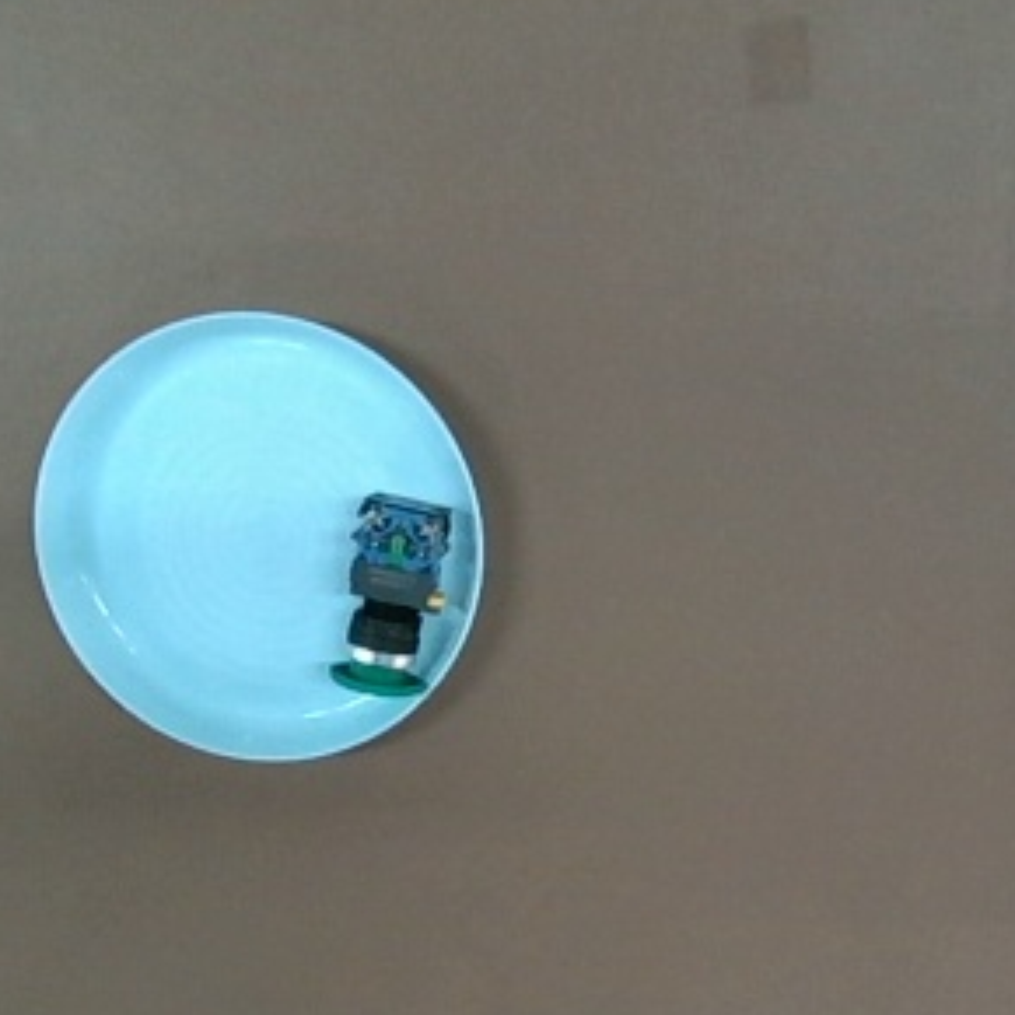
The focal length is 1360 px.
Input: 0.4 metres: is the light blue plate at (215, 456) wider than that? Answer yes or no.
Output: No
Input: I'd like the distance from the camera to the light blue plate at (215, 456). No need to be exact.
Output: 22 inches
